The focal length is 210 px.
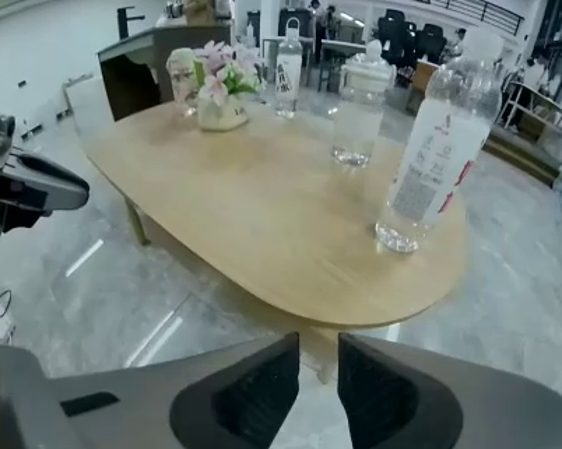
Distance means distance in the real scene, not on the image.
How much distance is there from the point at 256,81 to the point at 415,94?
290.9 centimetres

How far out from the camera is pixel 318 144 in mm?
419

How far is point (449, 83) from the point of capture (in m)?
0.114

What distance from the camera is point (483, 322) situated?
51.2 centimetres

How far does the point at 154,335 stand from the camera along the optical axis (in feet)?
1.887

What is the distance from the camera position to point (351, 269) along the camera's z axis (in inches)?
8.13

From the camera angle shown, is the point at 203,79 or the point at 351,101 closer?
the point at 351,101

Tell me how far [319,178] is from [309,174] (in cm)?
1.9

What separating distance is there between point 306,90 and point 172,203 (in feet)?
11.180

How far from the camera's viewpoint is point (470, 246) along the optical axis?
0.772m

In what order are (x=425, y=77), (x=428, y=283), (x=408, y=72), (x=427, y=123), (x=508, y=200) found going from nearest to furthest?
(x=427, y=123) → (x=428, y=283) → (x=508, y=200) → (x=425, y=77) → (x=408, y=72)

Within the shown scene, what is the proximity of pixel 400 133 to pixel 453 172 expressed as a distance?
213.5cm

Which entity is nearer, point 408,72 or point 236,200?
point 236,200

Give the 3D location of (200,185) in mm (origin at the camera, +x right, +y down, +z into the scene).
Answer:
(-122, -59, 315)

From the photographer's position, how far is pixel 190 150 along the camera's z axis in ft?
1.323

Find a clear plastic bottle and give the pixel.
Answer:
(429, 165)

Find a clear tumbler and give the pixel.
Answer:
(354,130)

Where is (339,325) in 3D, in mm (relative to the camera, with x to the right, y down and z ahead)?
(49, 89, 168)

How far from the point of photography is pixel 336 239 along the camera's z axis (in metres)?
0.235
